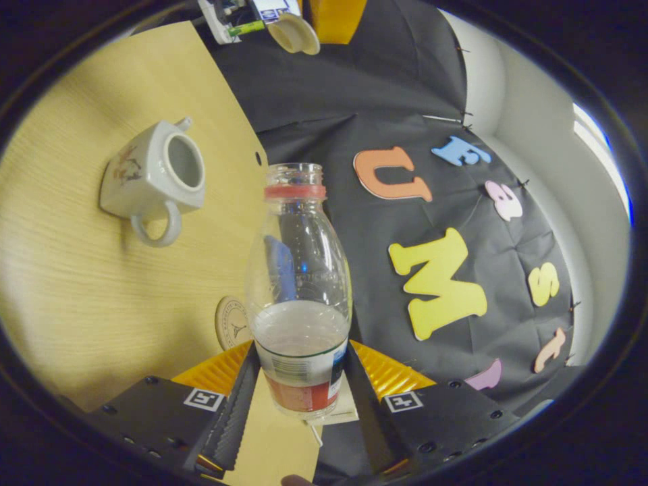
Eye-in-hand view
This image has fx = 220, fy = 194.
I'd like the distance from the camera to the spot at x=414, y=209.
A: 151 in
B: 33 in
C: 71 in
B: 33 in
Depth check: is the spot at x=446, y=129 in front of the spot at x=335, y=259 from the camera's point of view?
A: Yes
B: No
B: No
Distance from the spot at x=362, y=310 to the spot at x=365, y=95?
A: 15 in
B: 91 in
C: 49 in
D: 27 in
C: 49 in
What's the spatial distance between the spot at x=446, y=129 and the spot at x=285, y=339?
A: 37 in
B: 69 in
B: 69 in
what's the real distance the spot at x=335, y=259 to the spot at x=414, y=209
A: 61 in
B: 33 in
B: 33 in
